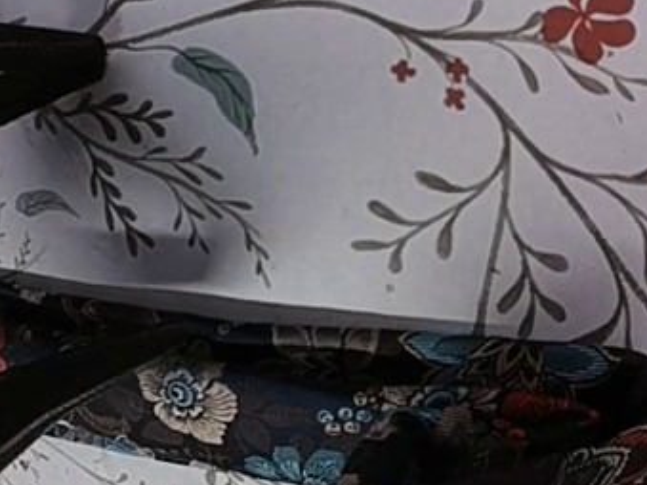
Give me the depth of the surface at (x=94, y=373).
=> Approximately 11cm
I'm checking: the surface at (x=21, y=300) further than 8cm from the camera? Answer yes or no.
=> Yes
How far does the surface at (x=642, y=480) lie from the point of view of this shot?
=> Approximately 9cm
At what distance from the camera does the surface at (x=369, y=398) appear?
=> Approximately 12cm
